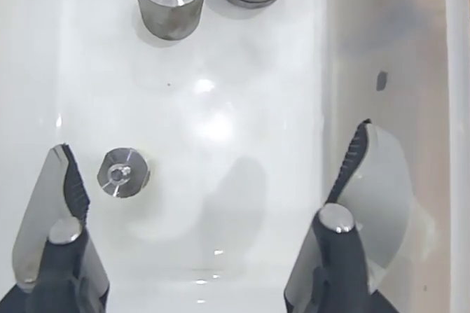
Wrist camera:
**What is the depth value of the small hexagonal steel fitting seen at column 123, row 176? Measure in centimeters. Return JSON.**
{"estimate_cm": 16}

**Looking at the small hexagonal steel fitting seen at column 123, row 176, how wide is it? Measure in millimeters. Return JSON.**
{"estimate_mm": 24}

